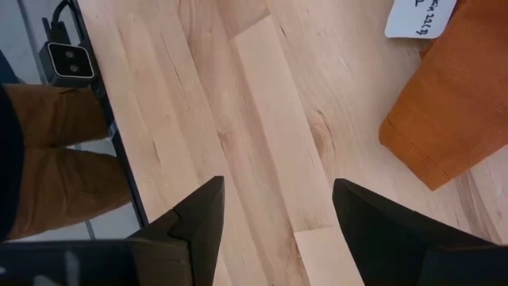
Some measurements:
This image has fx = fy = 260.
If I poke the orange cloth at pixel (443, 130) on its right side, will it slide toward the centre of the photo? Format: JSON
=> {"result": "yes"}
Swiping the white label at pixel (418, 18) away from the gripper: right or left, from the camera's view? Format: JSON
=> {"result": "right"}
